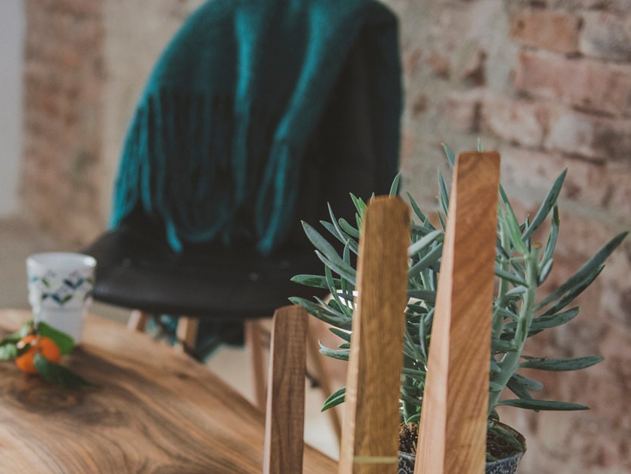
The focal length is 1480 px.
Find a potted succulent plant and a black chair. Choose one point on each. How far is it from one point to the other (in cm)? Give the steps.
Potted succulent plant: pixel (506, 329), depth ≈ 121.4 cm
Black chair: pixel (247, 268), depth ≈ 228.3 cm
Difference across the image ≈ 22.2 cm
Depth difference = 228.3 - 121.4 = 106.9 cm
Total distance = √(difference across the image² + depth difference²) = √(22.2² + 106.9²) = 109.2 cm
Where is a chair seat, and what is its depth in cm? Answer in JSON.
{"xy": [195, 276], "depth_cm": 222.0}
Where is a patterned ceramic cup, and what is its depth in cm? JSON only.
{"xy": [61, 290], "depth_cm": 182.0}
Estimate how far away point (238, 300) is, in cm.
214.1
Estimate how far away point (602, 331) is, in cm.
222.2
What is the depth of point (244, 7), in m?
2.408
